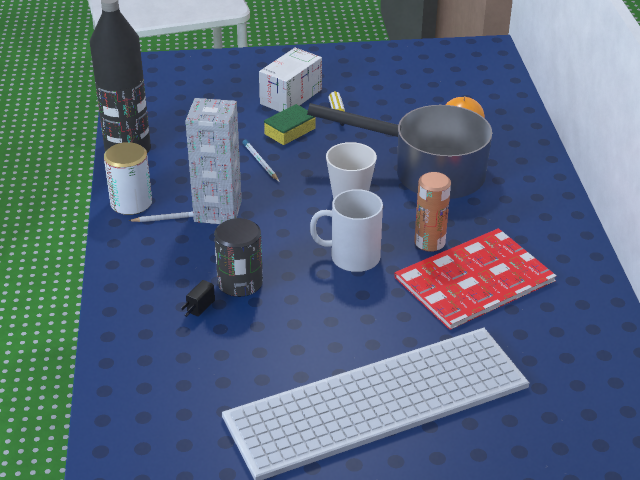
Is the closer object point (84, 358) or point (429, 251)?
point (84, 358)

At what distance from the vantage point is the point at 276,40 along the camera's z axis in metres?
4.06

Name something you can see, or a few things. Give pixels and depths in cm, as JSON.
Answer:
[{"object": "keyboard", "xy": [371, 403], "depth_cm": 162.5}, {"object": "cup", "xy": [350, 167], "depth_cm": 204.6}]

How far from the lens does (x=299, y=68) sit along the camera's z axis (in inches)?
88.54

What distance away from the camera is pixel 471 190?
6.715 feet

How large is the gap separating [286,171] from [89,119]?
1.71 meters

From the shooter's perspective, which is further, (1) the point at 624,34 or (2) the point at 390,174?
(2) the point at 390,174

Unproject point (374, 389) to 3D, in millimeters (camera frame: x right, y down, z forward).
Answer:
(80, 218, 1651)

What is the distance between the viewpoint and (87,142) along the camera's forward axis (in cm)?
354.6

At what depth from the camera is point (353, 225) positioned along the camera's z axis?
1.82 metres

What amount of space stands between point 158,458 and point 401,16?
97.94 inches

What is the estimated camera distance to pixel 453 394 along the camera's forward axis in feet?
5.38

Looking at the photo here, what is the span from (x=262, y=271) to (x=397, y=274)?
0.22 m

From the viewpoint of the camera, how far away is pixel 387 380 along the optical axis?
1662 millimetres

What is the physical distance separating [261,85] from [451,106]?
1.301 feet

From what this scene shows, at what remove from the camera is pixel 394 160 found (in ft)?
7.00

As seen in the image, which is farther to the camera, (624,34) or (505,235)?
(505,235)

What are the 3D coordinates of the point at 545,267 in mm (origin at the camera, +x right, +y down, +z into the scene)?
(374, 46, 1872)
